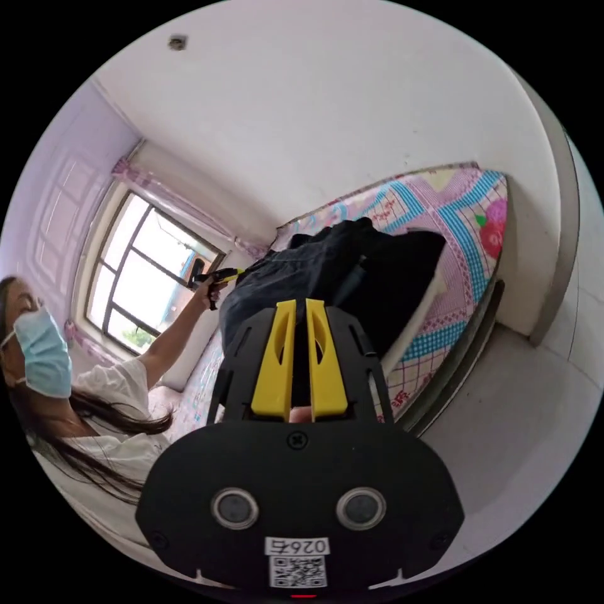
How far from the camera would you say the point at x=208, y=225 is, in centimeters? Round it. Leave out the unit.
189
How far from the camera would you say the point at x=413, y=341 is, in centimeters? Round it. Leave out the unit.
24
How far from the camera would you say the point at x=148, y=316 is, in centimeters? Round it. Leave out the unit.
217
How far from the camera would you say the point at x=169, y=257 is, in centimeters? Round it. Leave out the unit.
206
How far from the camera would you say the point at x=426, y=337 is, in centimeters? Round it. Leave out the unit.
24
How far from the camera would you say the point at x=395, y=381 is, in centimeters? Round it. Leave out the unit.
25
